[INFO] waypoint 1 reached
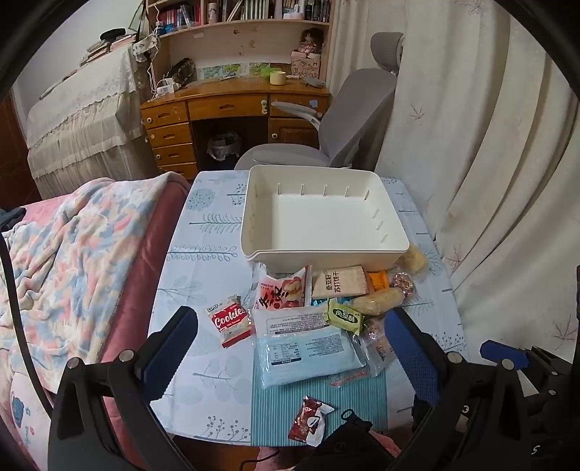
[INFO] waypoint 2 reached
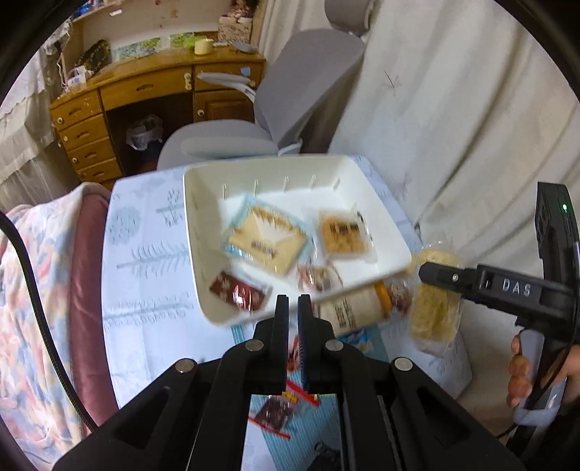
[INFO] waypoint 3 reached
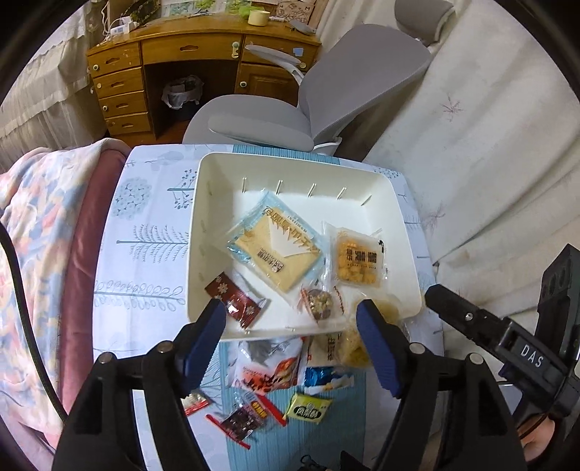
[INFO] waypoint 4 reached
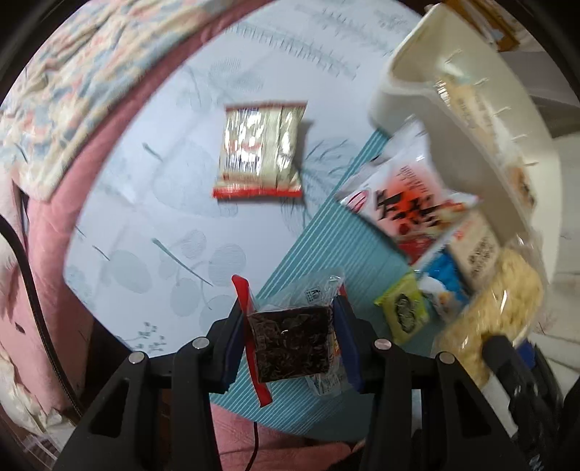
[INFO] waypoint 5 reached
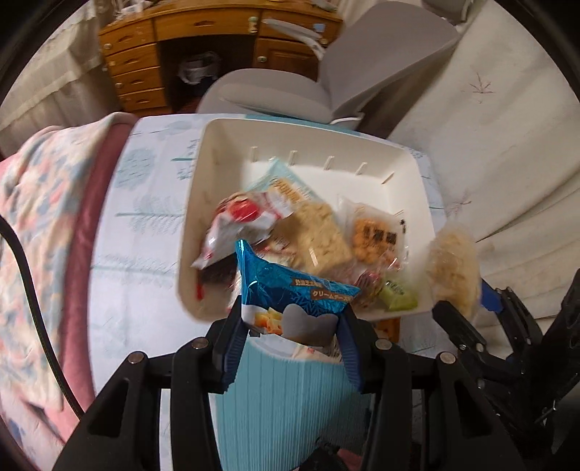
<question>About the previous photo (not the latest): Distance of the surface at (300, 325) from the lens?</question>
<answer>About 10 centimeters.</answer>
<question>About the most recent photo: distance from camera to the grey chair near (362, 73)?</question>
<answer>The camera is 39 centimeters from the grey chair near (362, 73).</answer>
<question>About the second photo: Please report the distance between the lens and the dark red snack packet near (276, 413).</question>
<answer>23 centimeters, roughly.</answer>
